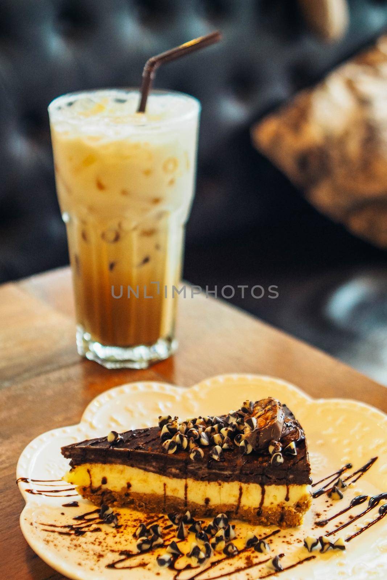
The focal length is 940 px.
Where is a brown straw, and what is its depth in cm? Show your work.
Pixel: (171, 57)
Edge pixels: (137, 110), (217, 30)
Apparent span = sqrt((217 - 137)**2 + (110 - 30)**2) = 113 px
Physical span ~ 6.1 cm
Distance from the camera = focal length * physical span / apparent span = 940 * 6.1 / 113 = 50.7 cm
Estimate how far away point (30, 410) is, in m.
0.50
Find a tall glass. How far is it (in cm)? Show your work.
Pixel: (125, 217)
Edge pixels: (123, 91), (127, 365)
Apparent span = sqrt((127 - 123)**2 + (365 - 91)**2) = 274 px
Physical span ~ 15.6 cm
Distance from the camera = focal length * physical span / apparent span = 940 * 15.6 / 274 = 53.5 cm
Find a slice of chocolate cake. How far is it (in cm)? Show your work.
Pixel: (202, 465)
Edge pixels: (72, 467), (308, 464)
Apparent span = sqrt((308 - 72)**2 + (467 - 464)**2) = 236 px
Physical span ~ 11.0 cm
Distance from the camera = focal length * physical span / apparent span = 940 * 11.0 / 236 = 43.8 cm
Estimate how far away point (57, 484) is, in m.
0.43
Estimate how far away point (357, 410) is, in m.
0.48
